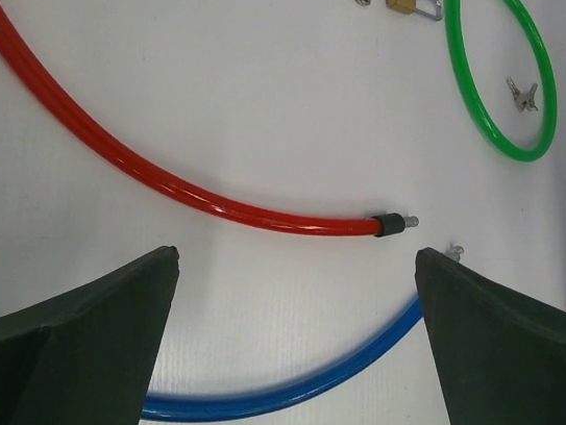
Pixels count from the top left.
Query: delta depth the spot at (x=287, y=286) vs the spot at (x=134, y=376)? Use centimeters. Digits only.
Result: 16.0
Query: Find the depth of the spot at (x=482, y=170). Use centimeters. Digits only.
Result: 39.8
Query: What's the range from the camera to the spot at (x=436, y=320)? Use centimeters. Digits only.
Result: 12.7
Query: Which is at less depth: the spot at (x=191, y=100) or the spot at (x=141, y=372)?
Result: spot at (x=141, y=372)
